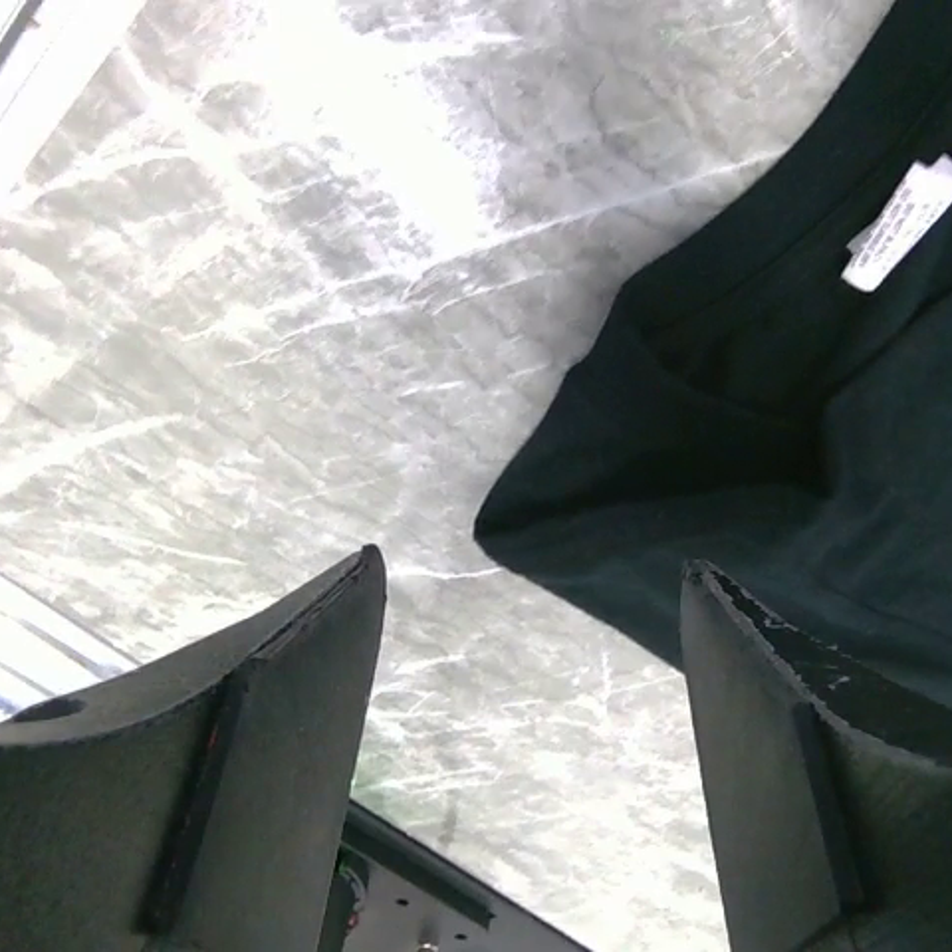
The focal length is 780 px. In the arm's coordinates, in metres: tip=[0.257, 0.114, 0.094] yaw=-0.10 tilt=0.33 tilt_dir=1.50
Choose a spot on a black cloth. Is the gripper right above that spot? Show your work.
Black cloth: at (943, 465)
Going straight down, the gripper lands at: (549, 381)
Gap right in the picture ≈ 0.115 m
Gap up in the picture ≈ -0.021 m
Picture right, in the arm's axes = (cos(yaw), sin(yaw)) = (cos(-0.10), sin(-0.10)) = (0.995, -0.100)
Picture up, in the arm's axes = (-sin(yaw), cos(yaw)) = (0.100, 0.995)
Move = gap right · picture right + gap up · picture up = 0.115 · (0.995, -0.100) + (-0.021) · (0.100, 0.995) = (0.112, -0.032) m
Target = tip + move = (0.257, 0.114) + (0.112, -0.032) = (0.369, 0.082) m
Length of the move = √(0.112² + (-0.032)²) = 0.116 m
Lined up (within 0.02 m)? 0.116 ≥ 0.02, so no
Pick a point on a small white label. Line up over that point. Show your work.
Small white label: at (929, 189)
Going straight down, the gripper lands at: (549, 381)
Gap right in the picture ≈ 0.089 m
Gap up in the picture ≈ 0.058 m
Picture right, in the arm's axes = (cos(yaw), sin(yaw)) = (cos(-0.10), sin(-0.10)) = (0.995, -0.100)
Picture up, in the arm's axes = (-sin(yaw), cos(yaw)) = (0.100, 0.995)
Move = gap right · picture right + gap up · picture up = 0.089 · (0.995, -0.100) + 0.058 · (0.100, 0.995) = (0.094, 0.049) m
Target = tip + move = (0.257, 0.114) + (0.094, 0.049) = (0.351, 0.163) m
Length of the move = √(0.094² + 0.049²) = 0.106 m
Lined up before the move (within 0.02 m)? 0.106 ≥ 0.02, so no
